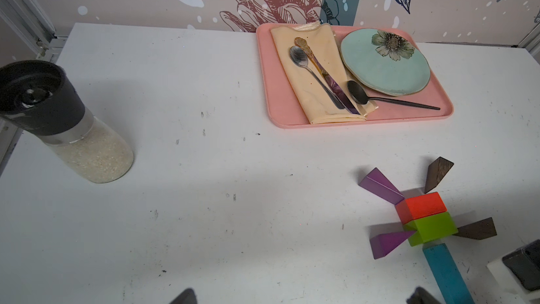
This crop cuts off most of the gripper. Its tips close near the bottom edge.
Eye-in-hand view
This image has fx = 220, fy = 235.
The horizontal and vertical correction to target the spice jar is 23.5 cm left and 3.1 cm up.
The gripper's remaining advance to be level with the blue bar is 13.6 cm.
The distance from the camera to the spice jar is 21.2 cm.
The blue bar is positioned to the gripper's right.
